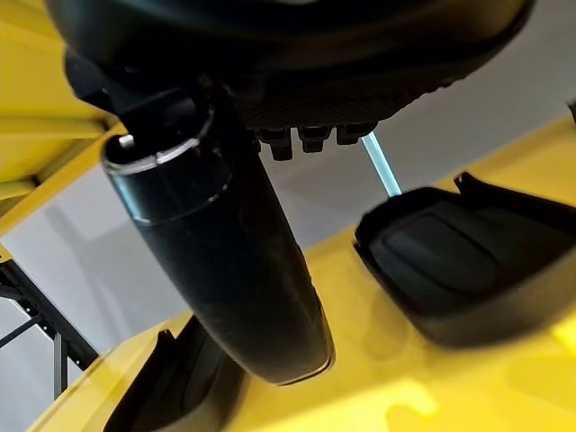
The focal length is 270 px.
I'd like the distance from the camera to point (262, 220). Use m. Number only.
Answer:
0.06
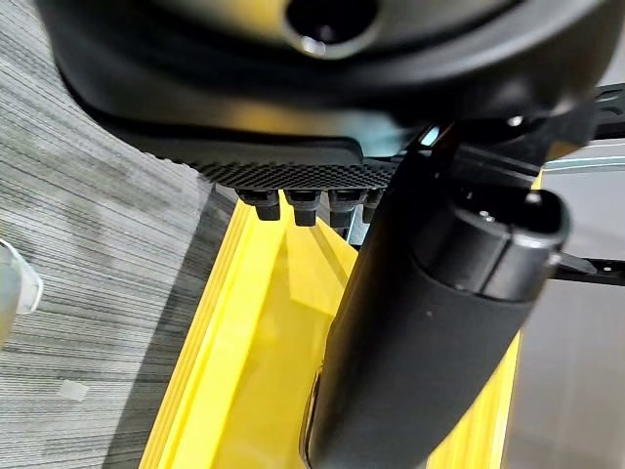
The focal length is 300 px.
I'd like the distance from the camera to point (203, 20). Use m. Number only.
Answer:
0.04
